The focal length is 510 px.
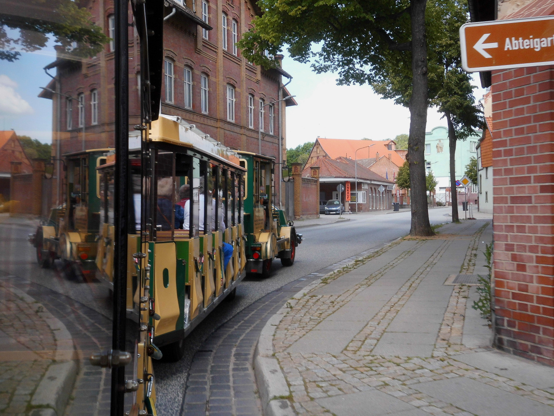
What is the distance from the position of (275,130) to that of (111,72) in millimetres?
34638

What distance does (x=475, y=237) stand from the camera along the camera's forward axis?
1839cm

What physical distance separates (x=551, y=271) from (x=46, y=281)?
13.1ft

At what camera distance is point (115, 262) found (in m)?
1.53

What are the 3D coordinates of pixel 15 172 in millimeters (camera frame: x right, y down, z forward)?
(-495, -68, 970)

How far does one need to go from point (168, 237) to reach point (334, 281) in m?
5.18

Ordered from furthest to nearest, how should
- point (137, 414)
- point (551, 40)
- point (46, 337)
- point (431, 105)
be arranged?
1. point (431, 105)
2. point (551, 40)
3. point (137, 414)
4. point (46, 337)

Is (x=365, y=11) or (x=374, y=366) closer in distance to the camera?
(x=374, y=366)

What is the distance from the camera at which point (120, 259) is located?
1562mm

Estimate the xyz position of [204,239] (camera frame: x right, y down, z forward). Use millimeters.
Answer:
(-734, 324, 5211)

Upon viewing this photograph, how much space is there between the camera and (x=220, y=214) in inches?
238

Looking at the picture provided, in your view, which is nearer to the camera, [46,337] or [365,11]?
[46,337]

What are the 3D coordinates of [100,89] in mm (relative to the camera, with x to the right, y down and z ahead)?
(-480, -321, 1389)

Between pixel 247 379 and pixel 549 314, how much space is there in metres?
2.52

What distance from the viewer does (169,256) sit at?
13.9 ft

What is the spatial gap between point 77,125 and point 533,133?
3.94m

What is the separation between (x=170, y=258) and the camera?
13.9 ft

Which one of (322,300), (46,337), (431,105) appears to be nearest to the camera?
(46,337)

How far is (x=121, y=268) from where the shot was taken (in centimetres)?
157

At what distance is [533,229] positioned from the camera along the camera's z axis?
13.8 feet

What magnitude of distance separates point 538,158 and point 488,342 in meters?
1.73

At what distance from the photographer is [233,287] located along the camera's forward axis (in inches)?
280

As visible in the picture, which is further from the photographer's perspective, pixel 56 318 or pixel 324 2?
pixel 324 2
